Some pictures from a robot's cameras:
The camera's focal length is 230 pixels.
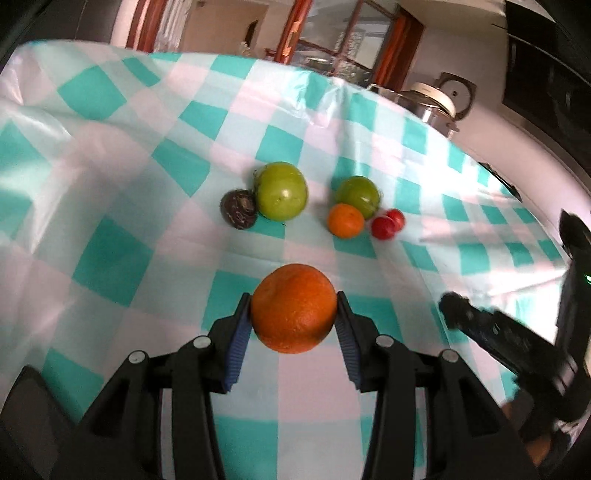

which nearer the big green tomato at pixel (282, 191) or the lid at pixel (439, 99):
The big green tomato
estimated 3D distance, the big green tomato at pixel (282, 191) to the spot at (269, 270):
79mm
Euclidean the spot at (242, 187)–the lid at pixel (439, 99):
1008mm
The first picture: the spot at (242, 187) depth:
250mm
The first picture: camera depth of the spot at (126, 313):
125mm
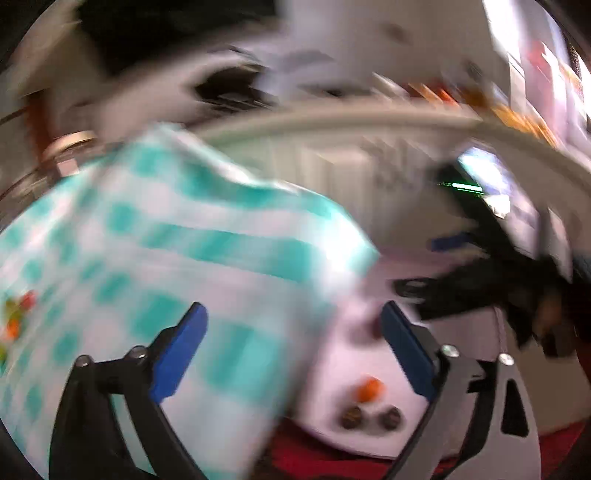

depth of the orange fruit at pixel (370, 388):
278mm
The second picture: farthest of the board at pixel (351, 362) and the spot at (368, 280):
The spot at (368, 280)
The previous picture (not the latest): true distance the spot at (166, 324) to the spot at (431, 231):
383mm
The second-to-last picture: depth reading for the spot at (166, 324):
132mm
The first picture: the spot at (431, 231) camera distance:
331mm
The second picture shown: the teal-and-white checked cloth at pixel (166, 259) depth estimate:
245mm
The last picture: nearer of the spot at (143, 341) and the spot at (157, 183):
The spot at (143, 341)
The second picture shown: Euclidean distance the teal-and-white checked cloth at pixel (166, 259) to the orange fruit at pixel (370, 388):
339mm
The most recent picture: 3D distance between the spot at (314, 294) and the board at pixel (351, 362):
207mm
